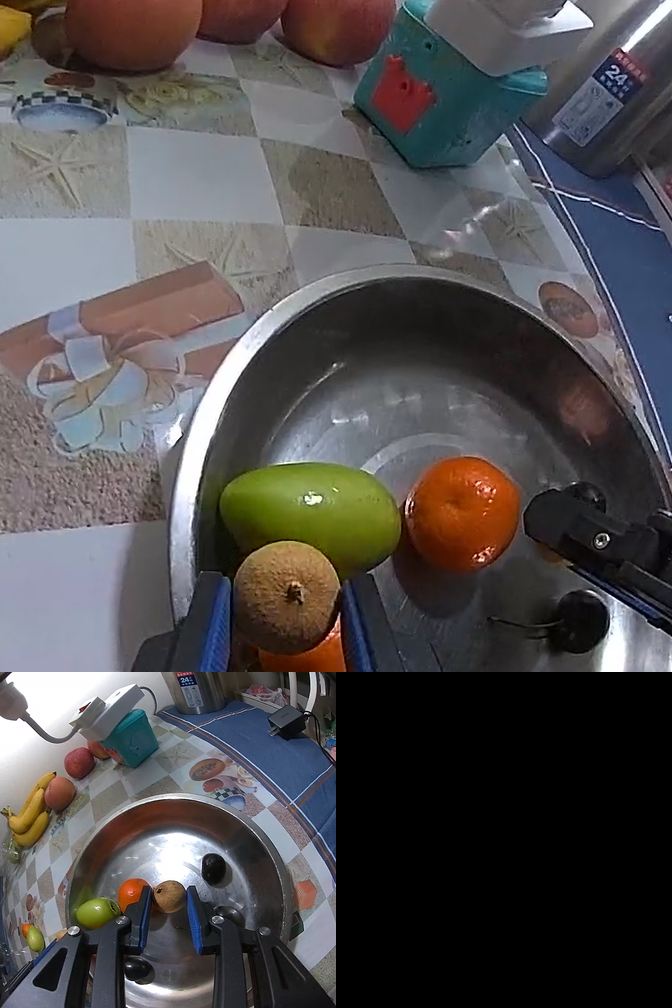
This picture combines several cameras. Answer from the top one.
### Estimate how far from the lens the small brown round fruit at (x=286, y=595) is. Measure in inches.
Roughly 4.3 in.

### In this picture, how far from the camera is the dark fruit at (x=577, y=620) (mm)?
197 mm, roughly.

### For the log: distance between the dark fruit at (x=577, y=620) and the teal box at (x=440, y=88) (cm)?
That's roughly 27.2 cm.

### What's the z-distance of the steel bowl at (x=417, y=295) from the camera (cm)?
That's 22.7 cm.

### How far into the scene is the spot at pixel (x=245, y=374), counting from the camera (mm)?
Approximately 168 mm.

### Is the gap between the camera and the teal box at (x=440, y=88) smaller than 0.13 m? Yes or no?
No

